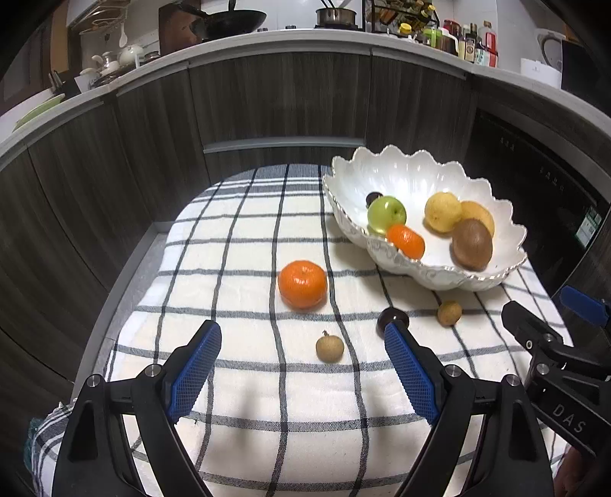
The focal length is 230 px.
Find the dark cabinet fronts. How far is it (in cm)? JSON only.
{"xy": [275, 99], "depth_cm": 63.4}
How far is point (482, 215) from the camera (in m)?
0.256
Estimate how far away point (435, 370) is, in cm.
6.9
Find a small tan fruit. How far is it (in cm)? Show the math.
Pixel: (329, 347)
Opposite edges: (315, 342), (343, 355)
Span in the image = sqrt((343 - 315)**2 + (355 - 342)**2) = 31 px
Real span ~ 2.5 cm
Distance from the camera = focal length * real span / span in the image = 230 * 2.5 / 31 = 18.5 cm
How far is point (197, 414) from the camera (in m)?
0.149
